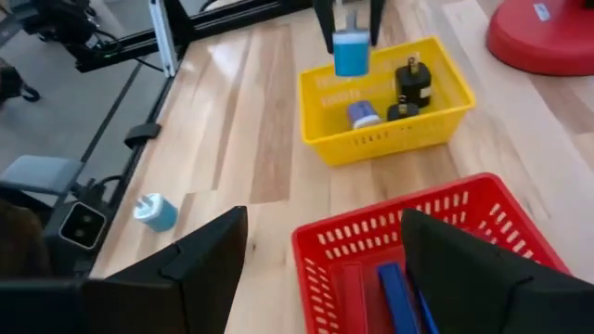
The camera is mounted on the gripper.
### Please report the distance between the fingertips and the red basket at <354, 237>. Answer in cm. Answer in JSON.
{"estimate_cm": 13.8}

